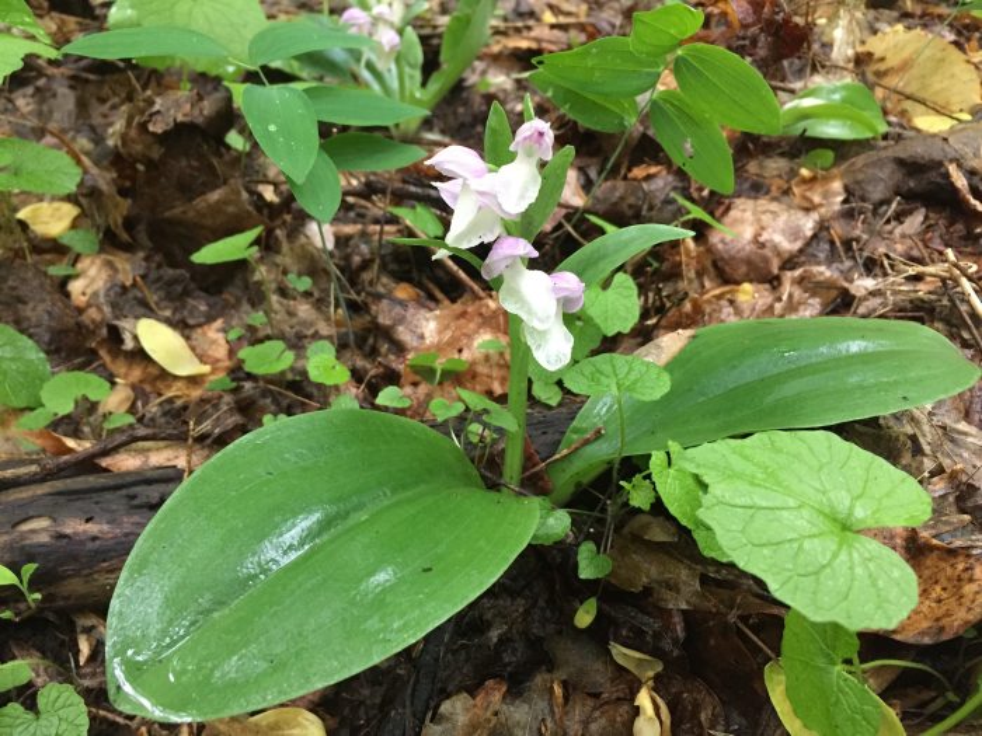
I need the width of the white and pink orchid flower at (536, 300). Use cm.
2.0cm
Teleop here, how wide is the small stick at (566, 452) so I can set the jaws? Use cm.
0.2cm
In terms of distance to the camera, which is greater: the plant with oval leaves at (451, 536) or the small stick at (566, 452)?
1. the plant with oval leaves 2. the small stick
2. the small stick
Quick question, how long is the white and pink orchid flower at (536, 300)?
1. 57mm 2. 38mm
2. 38mm
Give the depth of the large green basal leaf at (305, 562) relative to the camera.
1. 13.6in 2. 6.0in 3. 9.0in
3. 9.0in
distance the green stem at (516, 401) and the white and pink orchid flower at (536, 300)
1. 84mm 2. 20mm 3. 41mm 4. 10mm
3. 41mm
